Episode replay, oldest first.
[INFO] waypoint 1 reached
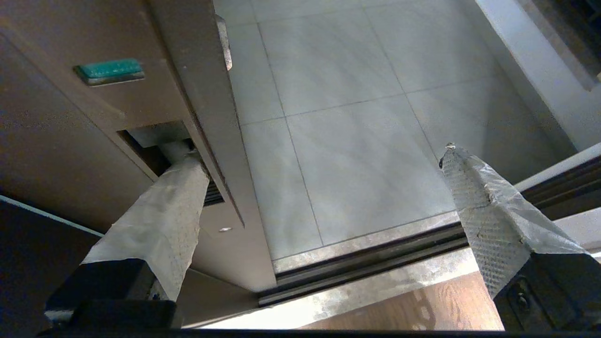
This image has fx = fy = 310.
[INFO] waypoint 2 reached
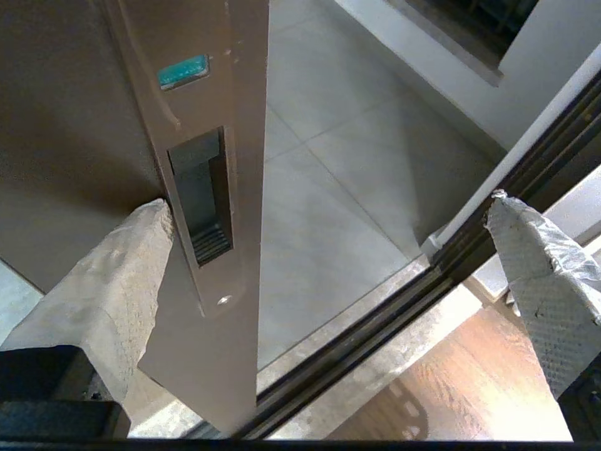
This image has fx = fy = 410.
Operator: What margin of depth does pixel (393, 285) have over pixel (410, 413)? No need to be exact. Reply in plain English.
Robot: Relative to pixel (410, 413), pixel (393, 285) is further back by 0.2 m.
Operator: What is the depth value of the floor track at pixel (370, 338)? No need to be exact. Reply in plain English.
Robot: In camera coordinates, the floor track at pixel (370, 338) has a depth of 1.3 m.
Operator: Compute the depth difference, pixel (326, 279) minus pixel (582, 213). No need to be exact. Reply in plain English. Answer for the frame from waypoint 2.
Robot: How much farther pixel (326, 279) is than pixel (582, 213) from the camera: 0.5 m.
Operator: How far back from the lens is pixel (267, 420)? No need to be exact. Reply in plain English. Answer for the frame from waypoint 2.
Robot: Looking through the camera, pixel (267, 420) is about 1.1 m away.
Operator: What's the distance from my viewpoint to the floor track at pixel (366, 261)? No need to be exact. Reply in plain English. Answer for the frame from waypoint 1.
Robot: The depth of the floor track at pixel (366, 261) is 1.2 m.
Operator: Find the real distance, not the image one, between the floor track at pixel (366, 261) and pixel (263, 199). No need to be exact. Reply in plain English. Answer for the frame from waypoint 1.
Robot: The estimated distance from pixel (263, 199) to the floor track at pixel (366, 261) is 0.5 m.
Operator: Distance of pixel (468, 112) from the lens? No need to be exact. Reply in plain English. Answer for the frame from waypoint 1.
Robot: The z-distance from the camera to pixel (468, 112) is 1.4 m.
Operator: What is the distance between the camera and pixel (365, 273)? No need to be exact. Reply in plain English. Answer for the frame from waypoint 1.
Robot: The camera's distance to pixel (365, 273) comes out to 1.2 m.
